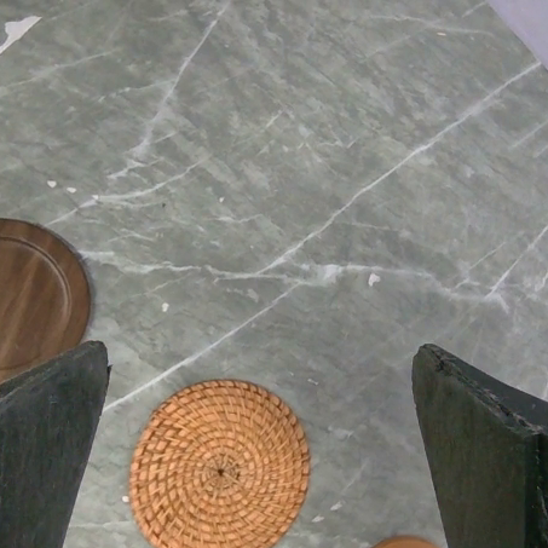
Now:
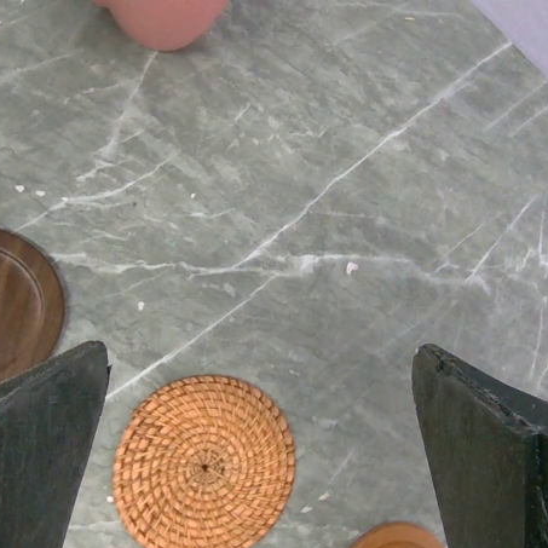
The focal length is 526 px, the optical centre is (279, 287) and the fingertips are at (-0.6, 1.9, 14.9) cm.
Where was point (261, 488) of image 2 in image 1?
[275, 495]
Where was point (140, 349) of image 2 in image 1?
[163, 350]
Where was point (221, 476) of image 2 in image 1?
[237, 481]
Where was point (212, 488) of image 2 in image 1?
[227, 493]
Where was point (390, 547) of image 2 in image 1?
out of view
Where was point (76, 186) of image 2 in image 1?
[107, 185]
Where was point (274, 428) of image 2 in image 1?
[290, 436]
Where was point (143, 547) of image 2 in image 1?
out of view
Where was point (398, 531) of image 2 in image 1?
[408, 545]
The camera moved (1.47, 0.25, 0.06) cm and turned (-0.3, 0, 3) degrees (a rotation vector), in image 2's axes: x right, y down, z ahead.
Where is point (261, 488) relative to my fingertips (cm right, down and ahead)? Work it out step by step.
Same point in image 1: (275, 495)
Lens distortion: small
With the camera's turn undone = (275, 495) rotated by (0.3, 0, -3) degrees = (286, 492)
Disparity in x = 286 − 261 = 25 px
Pixels from centre = 286 − 279 = 7 px
Depth = (focal length × move right − pixels from centre × move ahead) / disparity = (526 × 1.47 − 7 × 0.06) / 25 = (773.22 − 0.42) / 25 = 772.8 / 25 = 30.9 cm
Right of the camera = (x − centre x) × depth / focal length = (261 − 279) × 30.9 / 526 = -1.1 cm
Down from the camera = (y − centre y) × depth / focal length = (488 − 287) × 30.9 / 526 = 11.8 cm
Offset = (right, down, depth) − fingertips = (-1.1, 11.8, 30.9) − (-0.6, 1.9, 14.9) = (-0.5, 9.9, 16.0) cm
Between the fingers? no
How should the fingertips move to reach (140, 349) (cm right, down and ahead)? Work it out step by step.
Same point in image 1: (163, 350)
Lens distortion: small
With the camera's turn undone = (163, 350) rotated by (0.3, 0, -3) degrees = (166, 353)
Disparity in x = 166 − 140 = 26 px
Pixels from centre = 166 − 279 = -113 px
Depth = (focal length × move right − pixels from centre × move ahead) / disparity = (526 × 1.47 − (-113) × 0.06) / 26 = (773.22 − (-6.78)) / 26 = 780 / 26 = 30.0 cm
Right of the camera = (x − centre x) × depth / focal length = (140 − 279) × 30.0 / 526 = -7.9 cm
Down from the camera = (y − centre y) × depth / focal length = (349 − 287) × 30.0 / 526 = 3.5 cm
Offset = (right, down, depth) − fingertips = (-7.9, 3.5, 30.0) − (-0.6, 1.9, 14.9) = (-7.3, 1.6, 15.1) cm
Between the fingers? no
